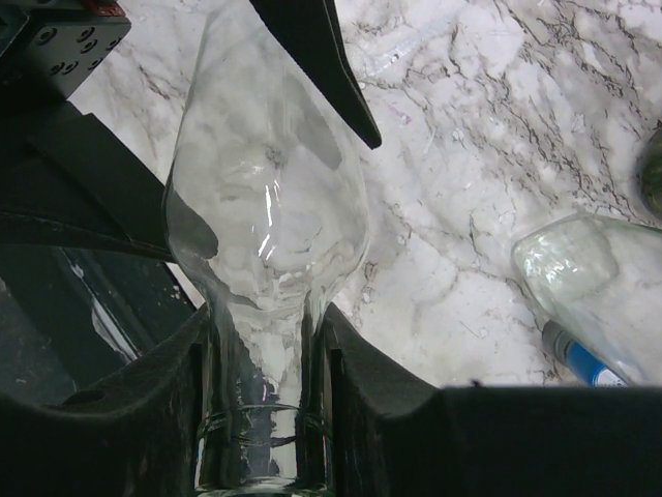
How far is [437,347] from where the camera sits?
31.4 centimetres

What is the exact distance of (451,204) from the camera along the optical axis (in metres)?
0.295

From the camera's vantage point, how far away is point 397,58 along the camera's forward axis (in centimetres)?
28.1

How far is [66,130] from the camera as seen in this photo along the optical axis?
0.458 ft

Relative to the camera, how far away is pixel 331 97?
0.120 meters

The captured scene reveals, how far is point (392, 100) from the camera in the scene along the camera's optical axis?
286 mm

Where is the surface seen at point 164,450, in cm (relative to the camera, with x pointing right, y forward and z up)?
(-2.8, 7.3, -3.4)

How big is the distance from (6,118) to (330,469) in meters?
0.132

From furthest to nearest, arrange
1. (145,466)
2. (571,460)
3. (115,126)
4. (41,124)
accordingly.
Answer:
(115,126) > (41,124) > (145,466) > (571,460)

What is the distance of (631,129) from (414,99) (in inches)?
4.98

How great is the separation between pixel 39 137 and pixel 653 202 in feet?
0.981

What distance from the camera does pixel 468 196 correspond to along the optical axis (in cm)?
29.3

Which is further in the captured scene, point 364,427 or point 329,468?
point 329,468

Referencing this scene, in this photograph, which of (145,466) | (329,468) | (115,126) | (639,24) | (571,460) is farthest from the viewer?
(115,126)

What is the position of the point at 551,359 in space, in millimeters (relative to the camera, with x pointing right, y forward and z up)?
(145, 308, -73)

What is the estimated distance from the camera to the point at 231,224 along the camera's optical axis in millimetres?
115

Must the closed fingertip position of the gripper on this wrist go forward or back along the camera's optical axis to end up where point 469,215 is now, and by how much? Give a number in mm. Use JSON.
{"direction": "forward", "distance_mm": 147}

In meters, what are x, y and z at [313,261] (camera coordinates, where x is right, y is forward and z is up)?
(-0.005, 0.115, -0.003)

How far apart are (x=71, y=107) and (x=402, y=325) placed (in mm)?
238

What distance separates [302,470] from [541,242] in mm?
249

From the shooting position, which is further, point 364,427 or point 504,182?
point 504,182

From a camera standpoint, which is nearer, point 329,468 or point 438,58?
point 329,468

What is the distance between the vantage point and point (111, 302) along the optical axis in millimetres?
328

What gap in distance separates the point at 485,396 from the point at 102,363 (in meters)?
0.365

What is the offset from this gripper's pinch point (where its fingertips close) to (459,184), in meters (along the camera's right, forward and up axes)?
(0.100, 0.144, 0.060)

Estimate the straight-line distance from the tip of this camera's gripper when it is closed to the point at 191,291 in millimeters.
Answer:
192

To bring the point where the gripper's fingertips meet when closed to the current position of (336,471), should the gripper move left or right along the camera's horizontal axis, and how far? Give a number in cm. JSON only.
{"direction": "right", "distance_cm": 2.0}
